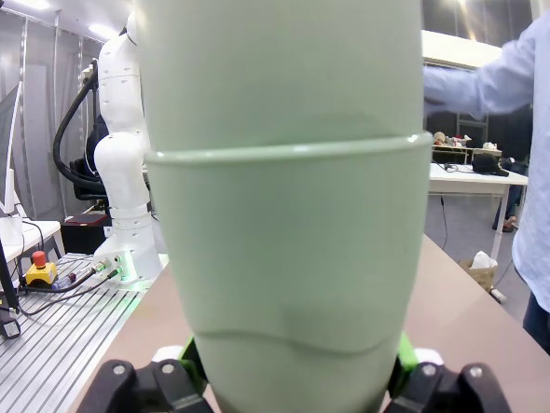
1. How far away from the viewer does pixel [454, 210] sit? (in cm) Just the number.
422.6
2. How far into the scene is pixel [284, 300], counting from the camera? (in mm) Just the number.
70
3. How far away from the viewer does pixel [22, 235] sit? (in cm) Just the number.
80.4
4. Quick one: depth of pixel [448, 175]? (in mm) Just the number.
1787
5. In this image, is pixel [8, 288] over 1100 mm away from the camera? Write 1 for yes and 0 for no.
0
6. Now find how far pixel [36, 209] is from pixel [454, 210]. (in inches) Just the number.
209.4
